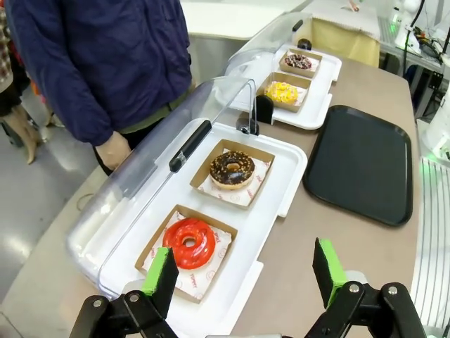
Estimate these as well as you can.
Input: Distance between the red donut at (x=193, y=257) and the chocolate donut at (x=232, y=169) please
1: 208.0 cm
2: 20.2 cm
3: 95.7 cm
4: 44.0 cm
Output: 2
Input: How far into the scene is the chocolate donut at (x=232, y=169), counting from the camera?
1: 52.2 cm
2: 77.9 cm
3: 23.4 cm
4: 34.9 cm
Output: 1
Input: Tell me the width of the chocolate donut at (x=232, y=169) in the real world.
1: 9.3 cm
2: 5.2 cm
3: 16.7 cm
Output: 1
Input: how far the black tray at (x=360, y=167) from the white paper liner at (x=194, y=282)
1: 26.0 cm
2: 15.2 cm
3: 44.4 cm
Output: 3
